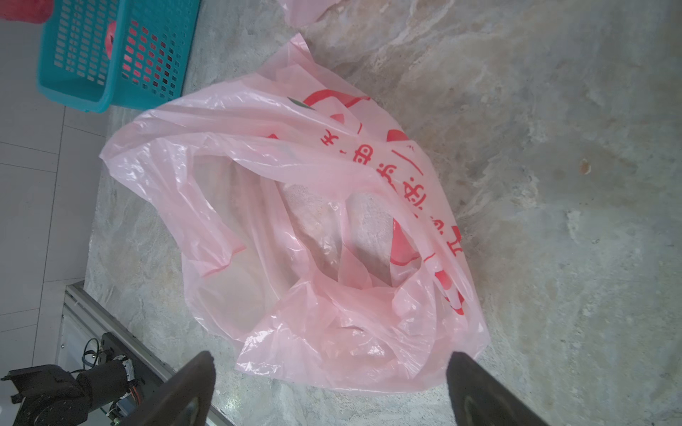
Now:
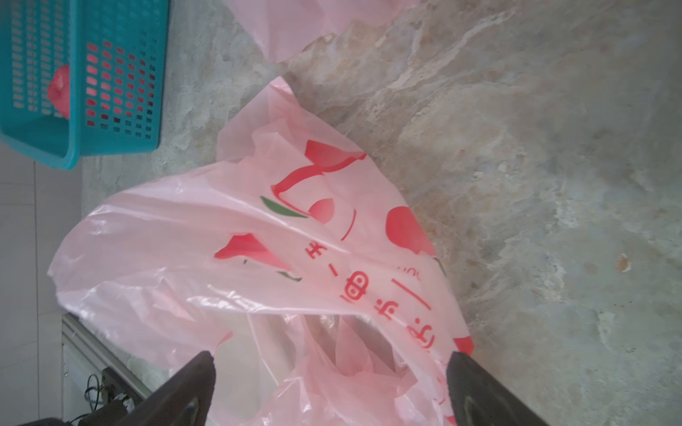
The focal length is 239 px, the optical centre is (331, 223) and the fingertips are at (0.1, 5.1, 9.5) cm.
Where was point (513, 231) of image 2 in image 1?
[494, 151]
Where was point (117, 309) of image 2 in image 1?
[161, 174]
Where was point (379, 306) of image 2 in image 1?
[381, 168]
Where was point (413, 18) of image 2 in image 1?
out of view
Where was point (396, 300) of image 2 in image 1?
[395, 164]
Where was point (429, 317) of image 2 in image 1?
[421, 180]
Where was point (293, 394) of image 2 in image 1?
[300, 296]
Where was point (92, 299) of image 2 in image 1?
[144, 158]
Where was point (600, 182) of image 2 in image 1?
[563, 102]
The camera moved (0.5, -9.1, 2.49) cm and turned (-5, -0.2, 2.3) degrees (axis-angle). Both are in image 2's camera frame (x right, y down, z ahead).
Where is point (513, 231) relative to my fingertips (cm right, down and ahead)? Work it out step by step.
In image 1: (494, 151)
Lens distortion: small
With the camera's turn undone = (494, 151) rotated by (5, 0.2, -2.3) degrees = (497, 121)
Shift in y = 121 - 231 = -110 px
Pixels from centre = 121 - 223 = -102 px
Depth = (focal length * move down - pixels from centre * move ahead) / shift = (239 * (-9.1) - (-102) * 2.49) / (-110) = (-2174.9 - (-253.98)) / (-110) = -1920.92 / (-110) = 17.5 cm
Right of the camera = (x - centre x) * depth / focal length = (513 - 331) * 17.5 / 239 = 13.3 cm
Down from the camera = (y - centre y) * depth / focal length = (231 - 223) * 17.5 / 239 = 0.6 cm
From the fingertips = (right, down, depth) - fingertips = (13.3, 0.6, 17.5) - (0.1, 5.1, 9.5) = (13.2, -4.5, 8.0) cm
Between the fingers? no
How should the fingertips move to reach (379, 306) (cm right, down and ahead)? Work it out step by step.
In image 1: (381, 168)
Lens distortion: small
With the camera's turn undone = (381, 168) rotated by (5, 0.2, -2.3) degrees = (380, 143)
Shift in y = 143 - 306 = -163 px
Pixels from centre = 143 - 223 = -80 px
Depth = (focal length * move down - pixels from centre * move ahead) / shift = (239 * (-9.1) - (-80) * 2.49) / (-163) = (-2174.9 - (-199.2)) / (-163) = -1975.7 / (-163) = 12.1 cm
Right of the camera ~ 2.4 cm
Down from the camera ~ 3.9 cm
From the fingertips = (right, down, depth) - fingertips = (2.4, 3.9, 12.1) - (0.1, 5.1, 9.5) = (2.3, -1.2, 2.6) cm
Between the fingers? no
